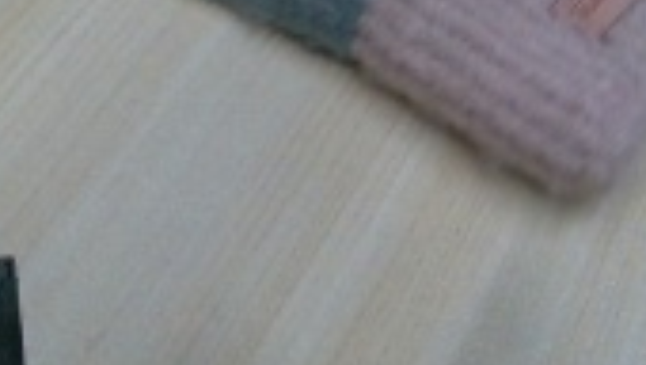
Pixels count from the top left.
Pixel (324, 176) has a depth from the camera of 0.147m.
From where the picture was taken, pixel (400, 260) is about 0.140m away.
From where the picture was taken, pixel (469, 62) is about 0.150m away.
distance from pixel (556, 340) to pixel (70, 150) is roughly 0.089m
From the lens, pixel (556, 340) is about 0.136m away.
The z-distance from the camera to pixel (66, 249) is 0.134m.
